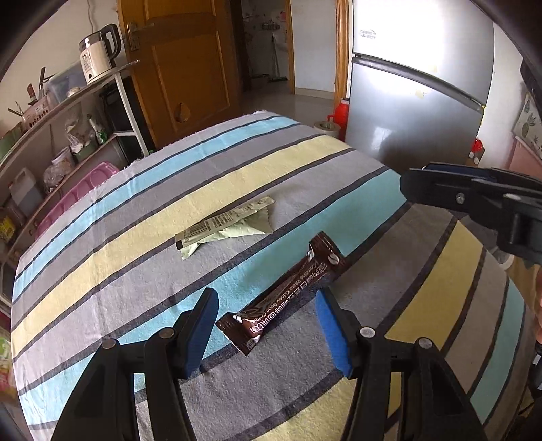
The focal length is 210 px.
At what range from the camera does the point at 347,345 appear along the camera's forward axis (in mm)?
68

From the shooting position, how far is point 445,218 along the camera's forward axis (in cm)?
15.8

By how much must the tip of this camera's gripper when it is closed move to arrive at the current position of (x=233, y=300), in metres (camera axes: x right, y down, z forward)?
(-0.023, 0.006, 0.000)

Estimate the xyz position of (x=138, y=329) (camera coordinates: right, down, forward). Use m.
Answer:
(-0.093, 0.066, 0.117)

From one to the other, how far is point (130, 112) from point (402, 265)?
3.323 ft

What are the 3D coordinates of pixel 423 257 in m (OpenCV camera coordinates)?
(0.126, 0.017, 0.135)

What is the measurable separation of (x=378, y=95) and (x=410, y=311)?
0.681 meters

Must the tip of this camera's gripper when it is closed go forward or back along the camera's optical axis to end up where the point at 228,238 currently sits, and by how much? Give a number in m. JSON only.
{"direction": "forward", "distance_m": 0.032}

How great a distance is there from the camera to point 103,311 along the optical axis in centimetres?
12.4

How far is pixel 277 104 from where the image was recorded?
5.990 feet

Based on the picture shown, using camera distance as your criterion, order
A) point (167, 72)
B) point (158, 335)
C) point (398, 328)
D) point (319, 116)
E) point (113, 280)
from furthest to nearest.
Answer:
point (319, 116) > point (167, 72) > point (113, 280) > point (398, 328) > point (158, 335)

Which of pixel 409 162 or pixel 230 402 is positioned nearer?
pixel 230 402

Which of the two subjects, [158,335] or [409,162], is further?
[409,162]

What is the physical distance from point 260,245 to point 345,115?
3.519 ft

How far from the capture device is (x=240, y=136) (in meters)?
0.272

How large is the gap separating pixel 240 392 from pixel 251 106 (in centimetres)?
225.2

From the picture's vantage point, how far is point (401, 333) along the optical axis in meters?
0.105

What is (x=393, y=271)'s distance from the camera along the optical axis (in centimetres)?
13.2

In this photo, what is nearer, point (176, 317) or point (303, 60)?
point (176, 317)

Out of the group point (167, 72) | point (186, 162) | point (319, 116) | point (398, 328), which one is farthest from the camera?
point (319, 116)

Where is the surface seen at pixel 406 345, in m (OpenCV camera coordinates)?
(0.057, 0.045, 0.064)

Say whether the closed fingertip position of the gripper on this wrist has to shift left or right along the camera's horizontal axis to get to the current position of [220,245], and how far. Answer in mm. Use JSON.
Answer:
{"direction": "left", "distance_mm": 38}

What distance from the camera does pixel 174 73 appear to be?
30.74 inches

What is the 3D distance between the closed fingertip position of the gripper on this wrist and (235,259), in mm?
37

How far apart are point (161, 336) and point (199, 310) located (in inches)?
0.96

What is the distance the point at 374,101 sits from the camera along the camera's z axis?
1.674ft

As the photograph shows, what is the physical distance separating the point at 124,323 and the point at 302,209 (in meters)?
0.172
